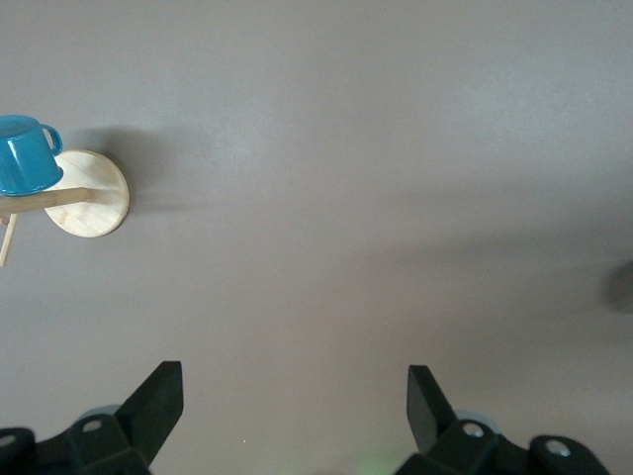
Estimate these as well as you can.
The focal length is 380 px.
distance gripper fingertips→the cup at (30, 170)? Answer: approx. 44.4 cm
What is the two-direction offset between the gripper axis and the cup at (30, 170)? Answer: left: 32.2 cm and up: 11.9 cm
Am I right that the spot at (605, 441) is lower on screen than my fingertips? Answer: yes
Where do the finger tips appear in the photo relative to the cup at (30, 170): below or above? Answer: below
